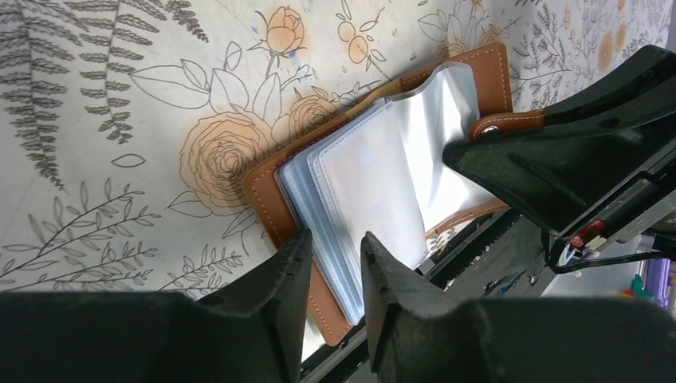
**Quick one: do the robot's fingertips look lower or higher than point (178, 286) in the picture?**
Higher.

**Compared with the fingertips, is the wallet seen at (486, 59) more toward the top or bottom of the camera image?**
Top.

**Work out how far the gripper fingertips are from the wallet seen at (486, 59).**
0.123 metres.

